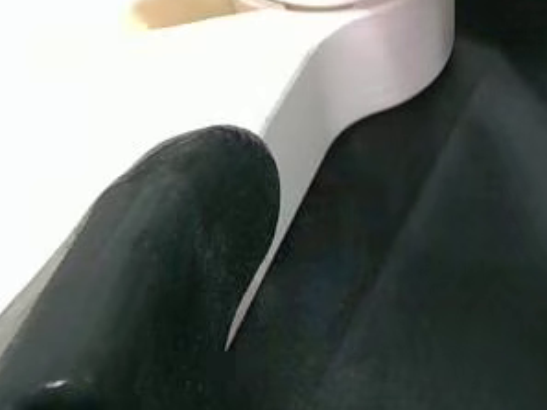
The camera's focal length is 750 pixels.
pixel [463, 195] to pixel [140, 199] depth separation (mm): 97
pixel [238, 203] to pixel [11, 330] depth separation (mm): 24
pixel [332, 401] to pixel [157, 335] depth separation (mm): 86
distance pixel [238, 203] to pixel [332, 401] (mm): 77
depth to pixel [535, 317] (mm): 153
